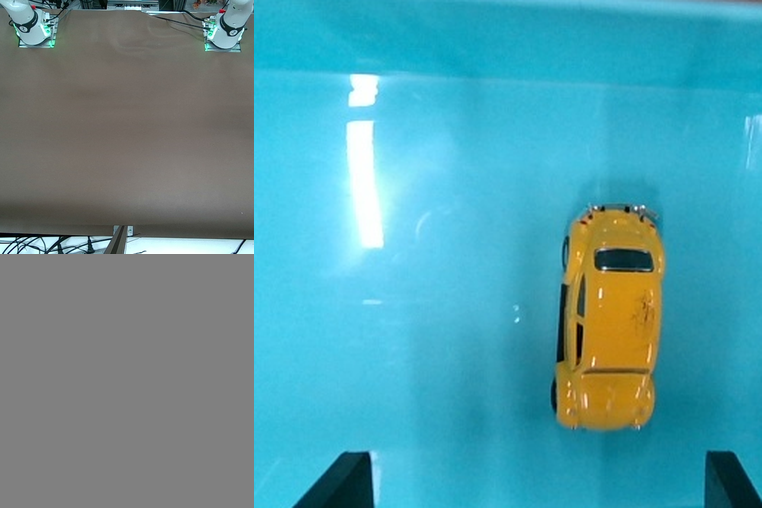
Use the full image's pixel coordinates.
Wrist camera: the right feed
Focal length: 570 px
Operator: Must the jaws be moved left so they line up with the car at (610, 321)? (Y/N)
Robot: N
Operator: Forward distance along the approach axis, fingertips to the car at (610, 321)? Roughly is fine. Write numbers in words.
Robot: eight centimetres
